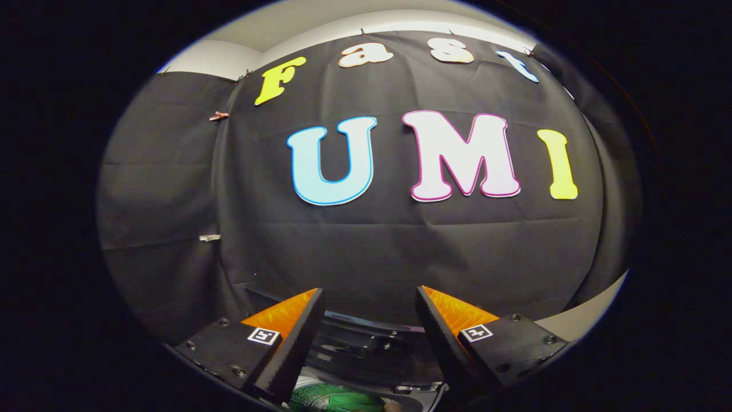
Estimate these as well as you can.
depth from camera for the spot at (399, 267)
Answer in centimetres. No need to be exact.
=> Depth: 53 cm.
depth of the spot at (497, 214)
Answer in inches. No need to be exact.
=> Somewhere near 18 in.
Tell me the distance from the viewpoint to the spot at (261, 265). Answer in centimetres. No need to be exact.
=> About 66 cm from the camera.
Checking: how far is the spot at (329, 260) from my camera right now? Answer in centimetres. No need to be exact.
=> Somewhere near 58 cm.
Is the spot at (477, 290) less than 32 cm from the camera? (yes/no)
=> no
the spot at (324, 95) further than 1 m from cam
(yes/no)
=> no
